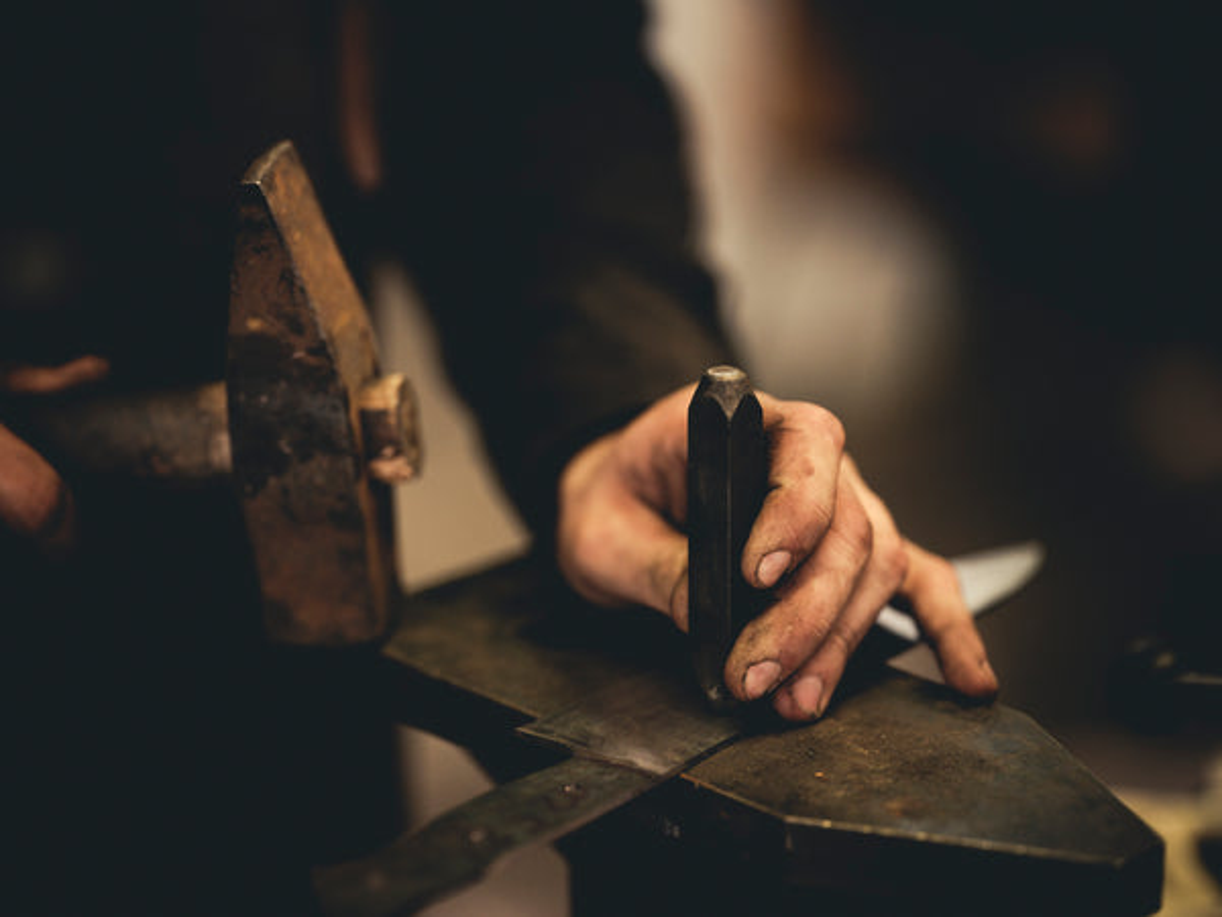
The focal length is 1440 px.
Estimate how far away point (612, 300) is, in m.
0.466
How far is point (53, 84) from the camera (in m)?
0.390
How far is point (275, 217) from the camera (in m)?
0.334
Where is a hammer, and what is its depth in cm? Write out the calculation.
Position in the image: (282, 420)
Edges: (253, 164), (314, 644)
Apparent size = √((314 − 253)² + (644 − 164)²) = 484 px
Actual size ≈ 12.0 cm
Distance = focal length × actual size ÷ apparent size = 1440 × 12.0 ÷ 484 = 35.7 cm
